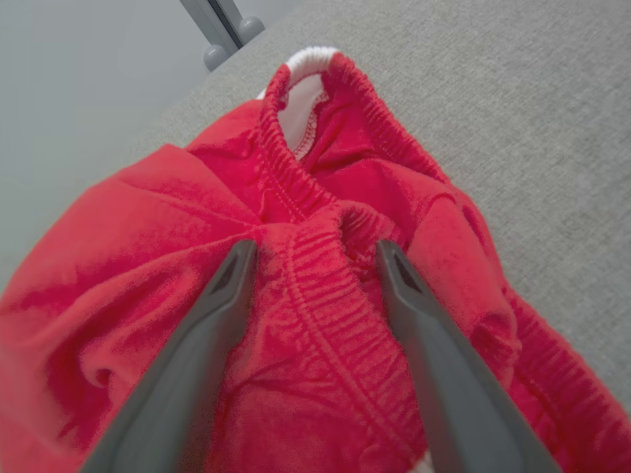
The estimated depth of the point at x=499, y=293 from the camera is 0.082m.
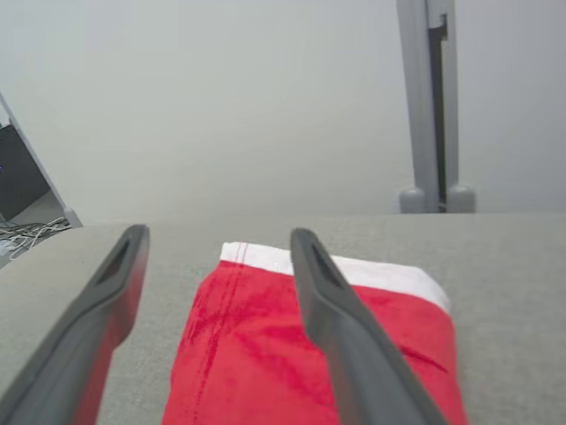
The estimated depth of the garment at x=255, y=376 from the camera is 0.193m.
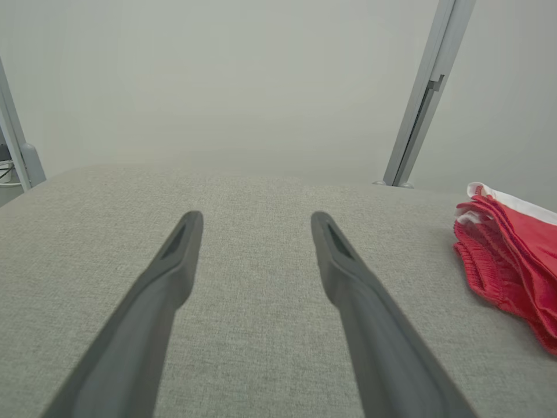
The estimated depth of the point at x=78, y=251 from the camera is 0.251m.
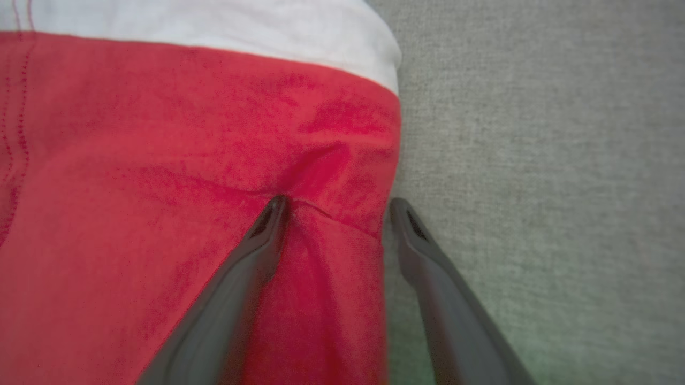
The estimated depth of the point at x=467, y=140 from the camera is 0.095m.
